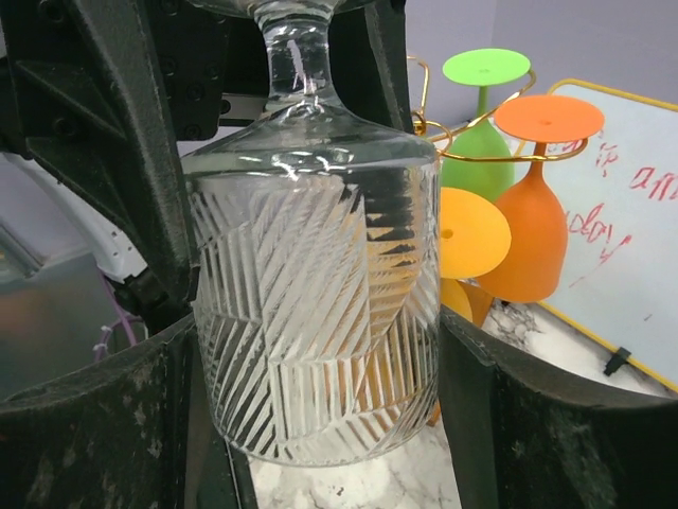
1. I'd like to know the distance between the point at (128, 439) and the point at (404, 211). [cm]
7.2
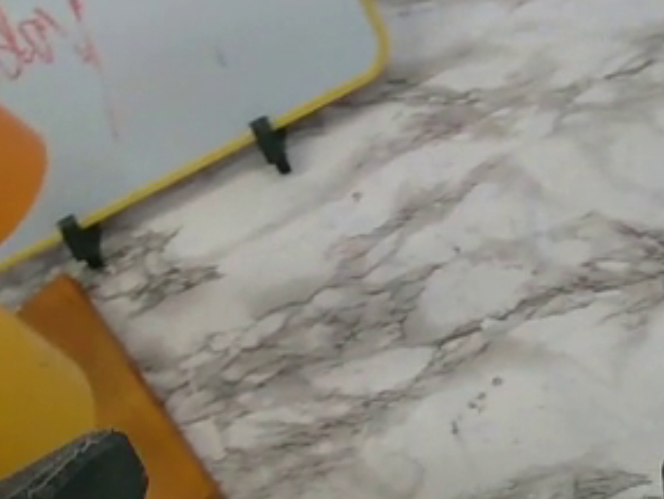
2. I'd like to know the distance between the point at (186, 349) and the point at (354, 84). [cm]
20.6
